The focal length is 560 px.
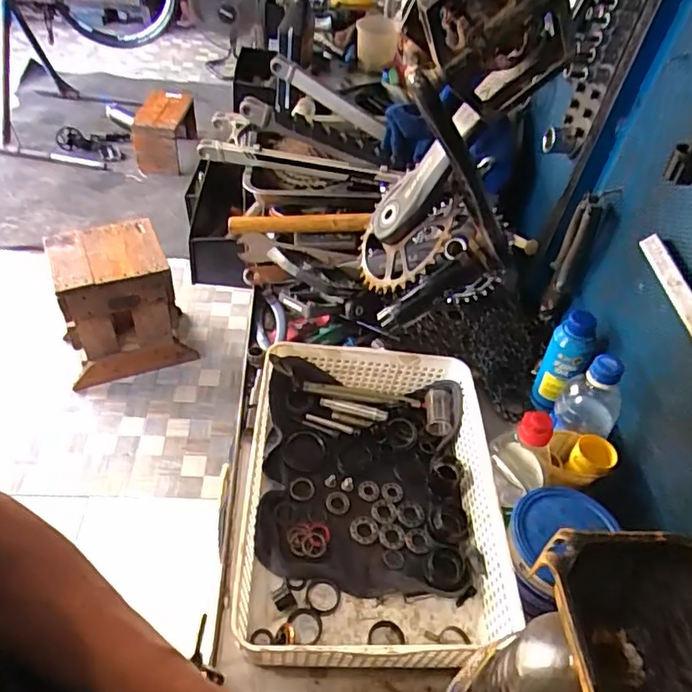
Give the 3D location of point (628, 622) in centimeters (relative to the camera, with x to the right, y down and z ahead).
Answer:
(14.6, 14.3, 28.9)

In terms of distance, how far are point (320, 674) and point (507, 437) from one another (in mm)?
292

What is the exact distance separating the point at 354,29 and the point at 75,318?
1043mm

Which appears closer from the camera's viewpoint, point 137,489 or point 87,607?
point 87,607

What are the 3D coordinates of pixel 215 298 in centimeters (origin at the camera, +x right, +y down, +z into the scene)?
(-48.4, -17.6, 204.8)

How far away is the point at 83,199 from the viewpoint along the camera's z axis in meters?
2.432

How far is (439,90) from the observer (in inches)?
16.18

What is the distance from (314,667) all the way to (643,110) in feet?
2.149

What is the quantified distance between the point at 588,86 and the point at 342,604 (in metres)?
0.652

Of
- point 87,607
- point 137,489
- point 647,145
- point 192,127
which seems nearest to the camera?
point 87,607

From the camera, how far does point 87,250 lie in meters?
1.542

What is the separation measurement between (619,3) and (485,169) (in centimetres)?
27.1

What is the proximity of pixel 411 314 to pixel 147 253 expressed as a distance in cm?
120.1

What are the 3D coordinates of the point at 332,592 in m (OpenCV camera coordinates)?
(-0.013, 0.242, 0.543)

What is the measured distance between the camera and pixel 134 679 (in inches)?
14.38

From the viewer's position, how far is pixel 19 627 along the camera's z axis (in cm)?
35.7

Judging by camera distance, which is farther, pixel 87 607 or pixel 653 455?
pixel 653 455

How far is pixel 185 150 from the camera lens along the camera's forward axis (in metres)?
2.619

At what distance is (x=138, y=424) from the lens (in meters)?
1.652

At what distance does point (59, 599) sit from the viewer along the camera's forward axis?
1.212 ft

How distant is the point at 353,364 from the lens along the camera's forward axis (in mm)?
675

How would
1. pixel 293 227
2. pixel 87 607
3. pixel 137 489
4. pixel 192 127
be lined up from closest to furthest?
1. pixel 87 607
2. pixel 293 227
3. pixel 137 489
4. pixel 192 127

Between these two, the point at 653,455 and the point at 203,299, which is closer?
the point at 653,455
